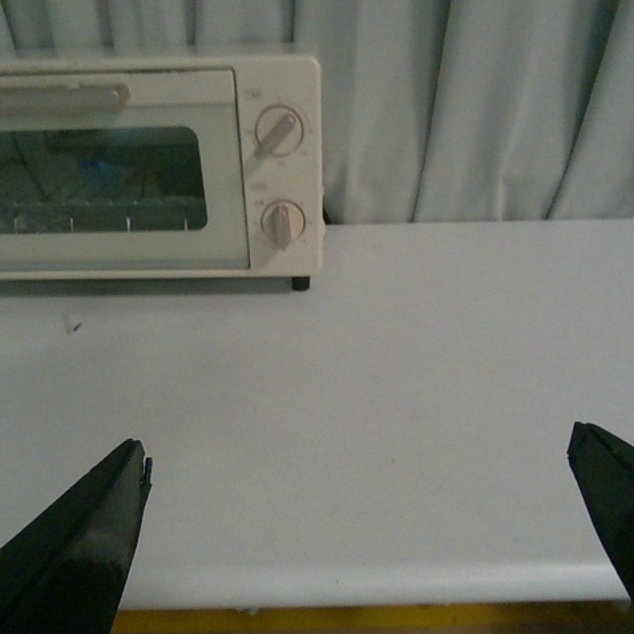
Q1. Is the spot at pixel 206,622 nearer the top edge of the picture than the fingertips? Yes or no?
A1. No.

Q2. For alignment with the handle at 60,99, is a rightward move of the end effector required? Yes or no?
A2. No

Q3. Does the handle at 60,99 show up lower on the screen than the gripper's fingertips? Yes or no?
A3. No.

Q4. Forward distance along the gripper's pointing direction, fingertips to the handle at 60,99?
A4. Close to 38.4 centimeters.

